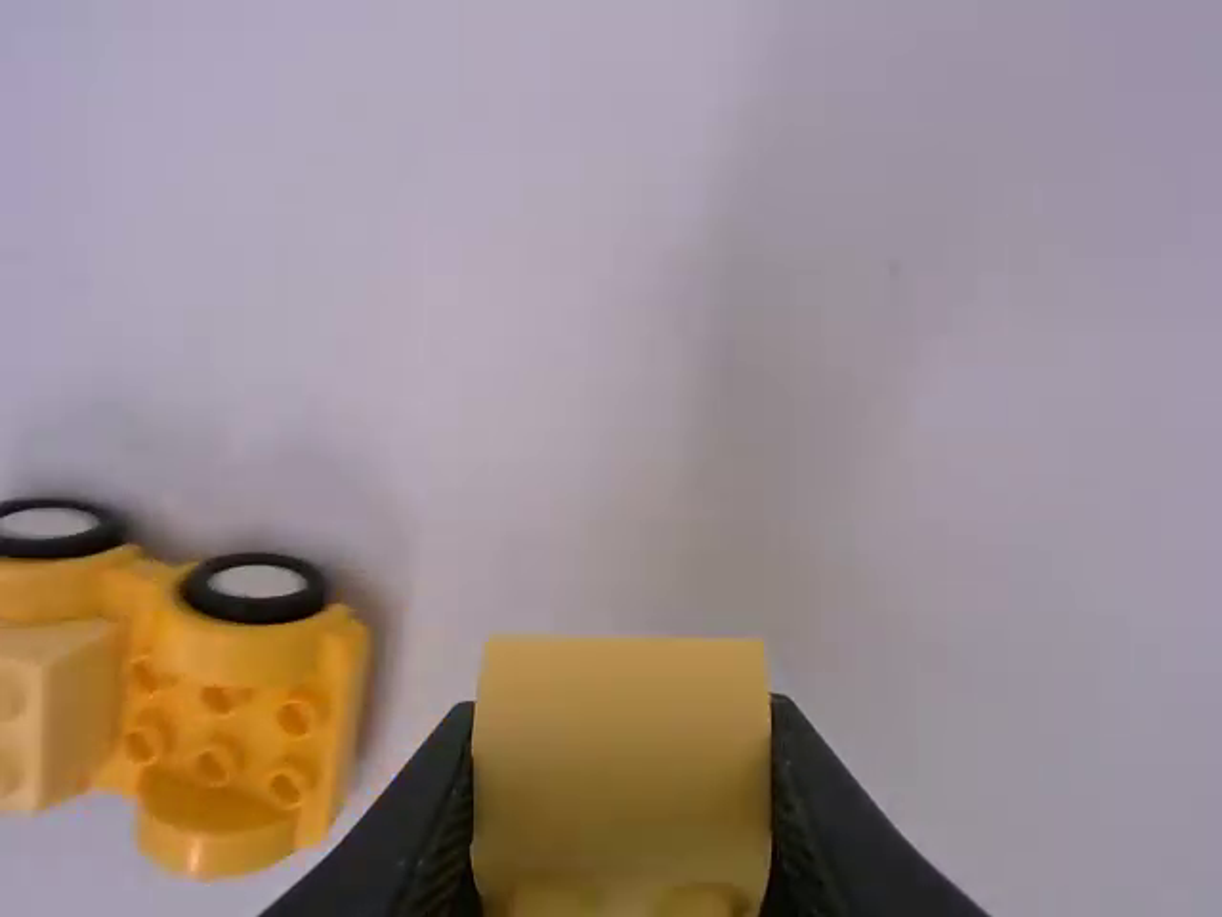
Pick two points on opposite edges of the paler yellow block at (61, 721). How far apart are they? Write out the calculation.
True span ≈ 3.5 cm
Edges: (61, 621), (61, 803)
Span in pixels = 803 - 621 = 182 px
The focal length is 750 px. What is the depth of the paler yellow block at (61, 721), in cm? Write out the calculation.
Depth = focal length · true span / span in pixels = 750 · 3.5 / 182 = 14.4 cm
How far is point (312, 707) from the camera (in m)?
0.146
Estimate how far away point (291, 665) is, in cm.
14.2
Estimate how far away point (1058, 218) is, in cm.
13.2
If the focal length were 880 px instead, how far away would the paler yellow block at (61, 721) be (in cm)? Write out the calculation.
Depth = focal length · true span / span in pixels = 880 · 3.5 / 182 = 16.9 cm
